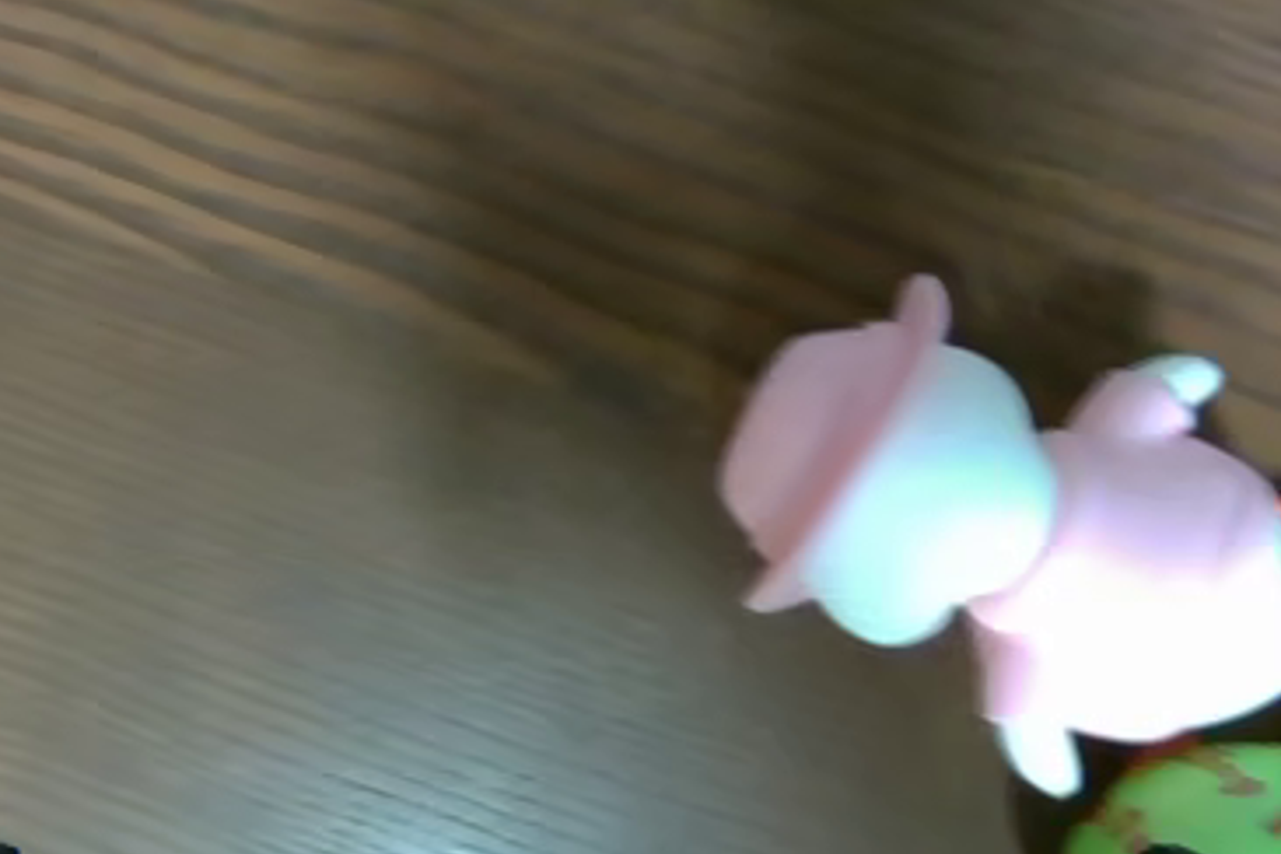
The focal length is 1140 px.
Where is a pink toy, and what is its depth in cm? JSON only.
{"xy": [1111, 544], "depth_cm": 18.1}
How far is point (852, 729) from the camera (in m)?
0.228
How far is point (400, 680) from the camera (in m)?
0.231
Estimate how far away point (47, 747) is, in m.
0.233
